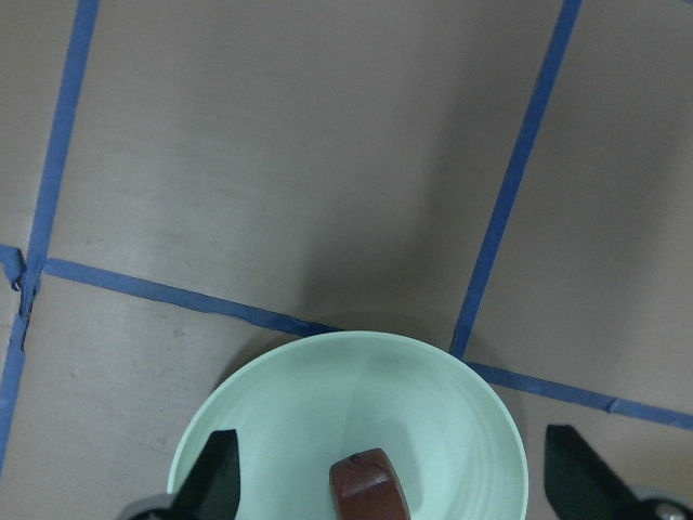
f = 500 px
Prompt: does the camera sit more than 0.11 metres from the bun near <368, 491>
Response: yep

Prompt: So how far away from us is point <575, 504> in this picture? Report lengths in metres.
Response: 0.126

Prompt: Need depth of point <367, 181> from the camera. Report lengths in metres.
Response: 0.275

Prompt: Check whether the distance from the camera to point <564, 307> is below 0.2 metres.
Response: nope

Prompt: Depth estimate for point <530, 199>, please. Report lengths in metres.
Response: 0.285

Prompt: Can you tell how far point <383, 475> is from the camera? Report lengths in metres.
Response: 0.256

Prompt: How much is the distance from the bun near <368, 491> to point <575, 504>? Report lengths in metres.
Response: 0.146

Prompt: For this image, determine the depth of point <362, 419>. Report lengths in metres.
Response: 0.290

